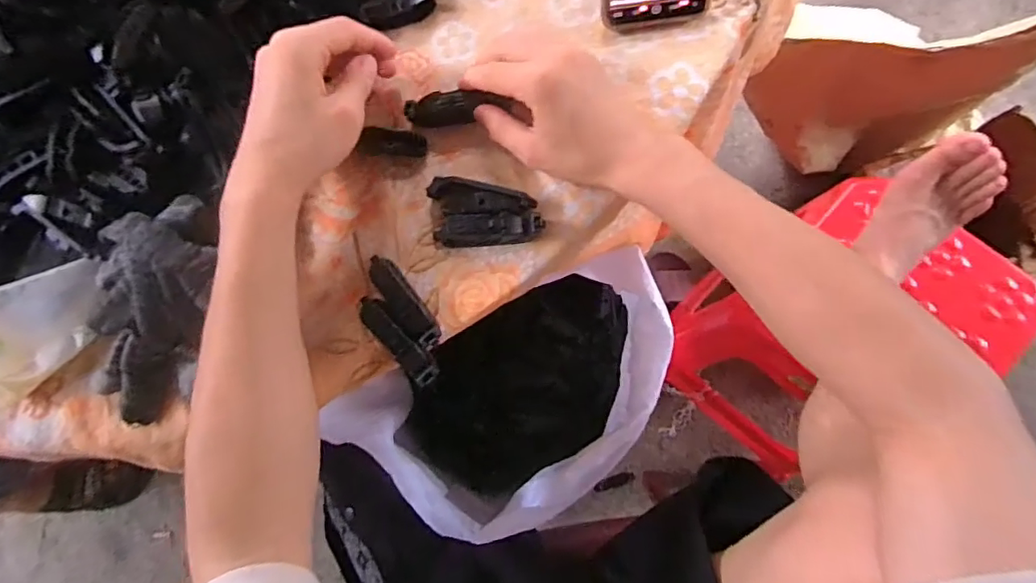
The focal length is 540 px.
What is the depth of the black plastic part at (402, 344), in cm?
35.8
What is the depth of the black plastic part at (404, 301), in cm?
36.1
